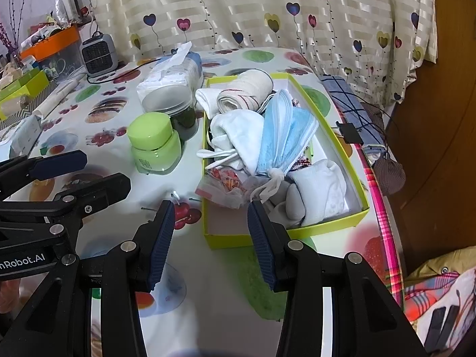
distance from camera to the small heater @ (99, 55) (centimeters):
54.4
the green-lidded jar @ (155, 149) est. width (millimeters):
58
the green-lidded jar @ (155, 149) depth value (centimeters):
22.2
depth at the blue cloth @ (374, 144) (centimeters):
46.9
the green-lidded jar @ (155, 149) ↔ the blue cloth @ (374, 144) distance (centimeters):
60.0
